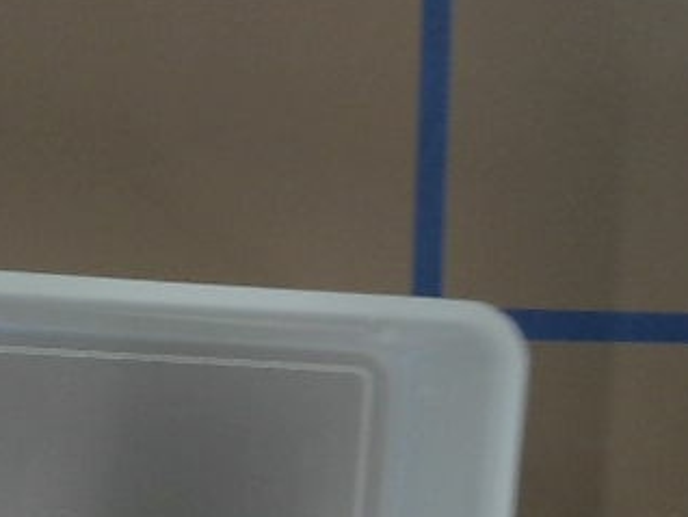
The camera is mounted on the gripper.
If I'm looking through this camera, how far away is point (639, 16) (m)? Leave out the unit.
0.343

Point (258, 496) is how far from the camera (m)? Leave out the unit.
0.308

What depth would a depth sensor at the camera report for point (580, 152) (m)? Leave out the unit.
0.336

From the camera, how far is point (303, 197) (m)? Leave out the unit.
0.319

How far does the camera sit from point (278, 217) (m)? Leave out the unit.
0.318

